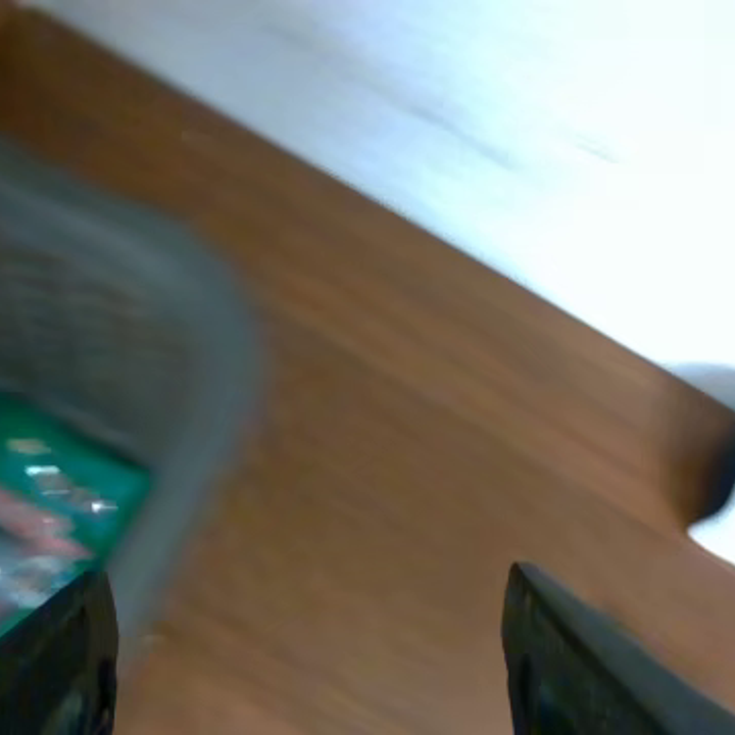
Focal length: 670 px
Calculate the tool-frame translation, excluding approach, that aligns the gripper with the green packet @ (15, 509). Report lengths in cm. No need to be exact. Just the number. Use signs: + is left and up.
(20, -21)
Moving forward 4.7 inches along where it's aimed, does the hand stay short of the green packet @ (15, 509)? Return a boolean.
true
